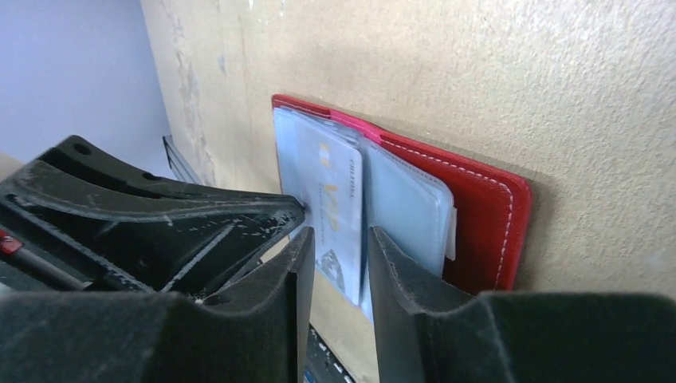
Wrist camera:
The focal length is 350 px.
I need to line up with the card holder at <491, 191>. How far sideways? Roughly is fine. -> right by 2 inches
